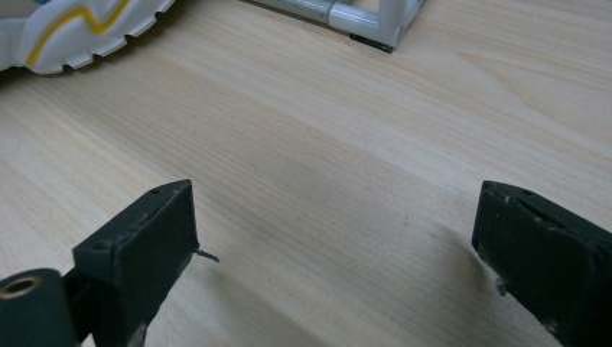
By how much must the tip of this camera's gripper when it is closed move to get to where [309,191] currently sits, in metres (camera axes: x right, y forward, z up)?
(-0.007, 0.005, 0.000)

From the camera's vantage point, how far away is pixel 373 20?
14.2 centimetres

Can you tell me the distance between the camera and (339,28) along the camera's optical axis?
0.497ft

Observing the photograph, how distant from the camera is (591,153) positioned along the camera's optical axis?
11.5 cm

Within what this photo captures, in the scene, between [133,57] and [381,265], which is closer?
[381,265]

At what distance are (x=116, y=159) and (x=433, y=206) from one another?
5.04 inches

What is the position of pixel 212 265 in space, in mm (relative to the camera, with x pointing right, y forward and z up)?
(-32, 107, -31)

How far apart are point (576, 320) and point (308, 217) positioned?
0.074 metres

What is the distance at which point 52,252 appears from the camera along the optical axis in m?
0.114

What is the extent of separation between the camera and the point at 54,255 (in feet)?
0.371

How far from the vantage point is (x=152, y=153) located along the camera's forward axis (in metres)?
0.132

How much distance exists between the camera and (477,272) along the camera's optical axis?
9.9 centimetres

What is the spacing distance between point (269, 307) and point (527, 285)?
0.070 m

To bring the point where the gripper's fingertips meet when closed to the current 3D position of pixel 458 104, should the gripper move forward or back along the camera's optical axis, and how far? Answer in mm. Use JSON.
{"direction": "forward", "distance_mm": 19}

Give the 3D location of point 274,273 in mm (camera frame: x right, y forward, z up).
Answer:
(-10, 104, -33)

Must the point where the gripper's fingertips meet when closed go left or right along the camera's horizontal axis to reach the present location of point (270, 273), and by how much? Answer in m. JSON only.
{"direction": "left", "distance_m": 0.020}

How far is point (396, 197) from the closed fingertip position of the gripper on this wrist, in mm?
24

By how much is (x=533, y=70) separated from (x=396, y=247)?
0.342ft

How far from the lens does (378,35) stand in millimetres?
144

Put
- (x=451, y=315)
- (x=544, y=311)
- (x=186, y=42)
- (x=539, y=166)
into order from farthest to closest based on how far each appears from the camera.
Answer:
(x=186, y=42)
(x=539, y=166)
(x=451, y=315)
(x=544, y=311)

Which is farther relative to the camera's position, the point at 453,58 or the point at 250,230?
the point at 453,58

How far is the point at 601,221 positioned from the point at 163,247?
0.440 feet

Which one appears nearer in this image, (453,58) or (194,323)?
(194,323)

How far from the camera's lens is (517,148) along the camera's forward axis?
11.9 centimetres

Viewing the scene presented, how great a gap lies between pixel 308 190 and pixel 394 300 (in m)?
0.047

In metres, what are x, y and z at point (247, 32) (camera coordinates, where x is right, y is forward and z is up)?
(-0.030, 0.165, 0.074)

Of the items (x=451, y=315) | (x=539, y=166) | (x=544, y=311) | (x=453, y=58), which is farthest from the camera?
(x=453, y=58)
